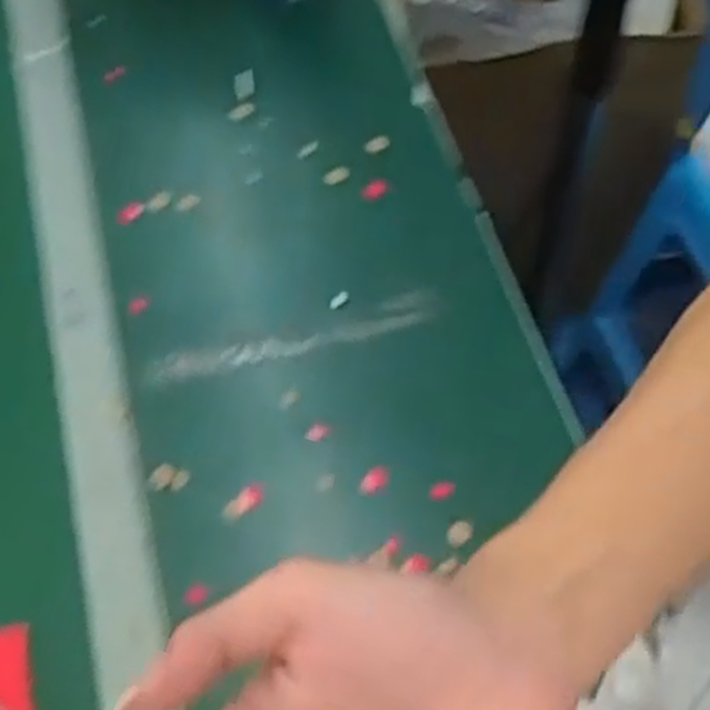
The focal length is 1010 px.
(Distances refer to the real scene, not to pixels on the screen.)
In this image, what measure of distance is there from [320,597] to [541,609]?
0.066m

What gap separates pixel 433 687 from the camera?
27.8cm

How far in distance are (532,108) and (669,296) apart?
1.224 ft

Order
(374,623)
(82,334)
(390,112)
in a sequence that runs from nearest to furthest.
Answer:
1. (374,623)
2. (82,334)
3. (390,112)

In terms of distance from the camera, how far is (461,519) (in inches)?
26.23

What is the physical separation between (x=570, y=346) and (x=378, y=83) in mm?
585

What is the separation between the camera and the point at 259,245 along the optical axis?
32.36 inches

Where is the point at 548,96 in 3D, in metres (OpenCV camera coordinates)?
(0.232, -0.309, 1.203)

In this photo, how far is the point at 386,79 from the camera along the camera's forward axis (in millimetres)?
907

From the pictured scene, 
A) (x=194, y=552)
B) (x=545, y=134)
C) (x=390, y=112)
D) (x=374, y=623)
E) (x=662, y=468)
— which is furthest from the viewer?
(x=545, y=134)

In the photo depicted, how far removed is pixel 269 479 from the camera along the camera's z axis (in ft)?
2.260

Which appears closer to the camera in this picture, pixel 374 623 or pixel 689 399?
pixel 374 623

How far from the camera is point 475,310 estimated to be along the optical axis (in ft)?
2.436

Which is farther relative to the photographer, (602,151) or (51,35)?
(602,151)

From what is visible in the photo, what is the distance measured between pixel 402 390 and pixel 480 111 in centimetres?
60.7

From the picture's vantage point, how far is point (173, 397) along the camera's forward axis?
28.55 inches

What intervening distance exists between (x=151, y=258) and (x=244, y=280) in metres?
0.077

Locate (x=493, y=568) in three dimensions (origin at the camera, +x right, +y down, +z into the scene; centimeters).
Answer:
(4.3, 6.6, 31.2)

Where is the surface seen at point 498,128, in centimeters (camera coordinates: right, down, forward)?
(17.4, -27.4, 121.6)

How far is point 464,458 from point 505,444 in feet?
0.099

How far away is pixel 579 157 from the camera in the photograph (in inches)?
48.59

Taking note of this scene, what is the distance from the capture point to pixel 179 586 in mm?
660

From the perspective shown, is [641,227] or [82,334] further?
[641,227]
